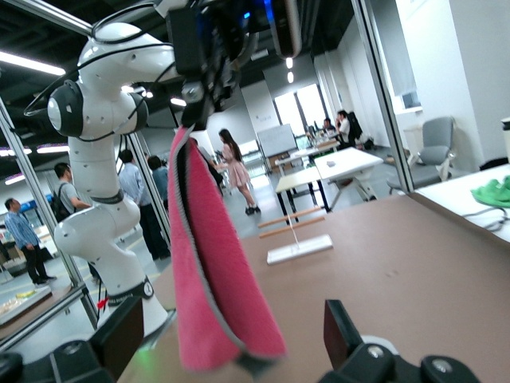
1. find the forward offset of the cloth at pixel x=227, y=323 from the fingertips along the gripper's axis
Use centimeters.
About 8.8 cm.
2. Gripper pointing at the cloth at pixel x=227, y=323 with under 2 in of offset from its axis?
No.
